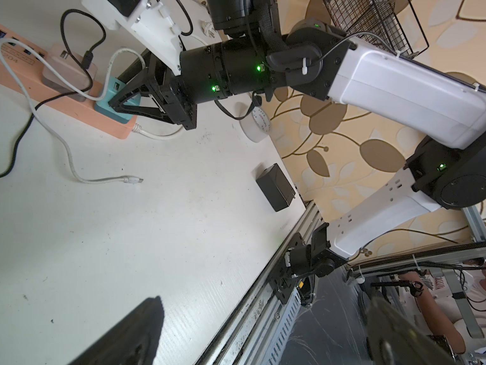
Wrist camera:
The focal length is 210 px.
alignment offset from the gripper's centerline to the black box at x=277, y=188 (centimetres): 3.3 right, 15.6 down
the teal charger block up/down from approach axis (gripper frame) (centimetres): 7.7 up
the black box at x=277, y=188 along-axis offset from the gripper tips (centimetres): 42.0
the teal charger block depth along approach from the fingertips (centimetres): 25.0
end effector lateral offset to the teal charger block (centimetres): 20.0 left
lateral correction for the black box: right
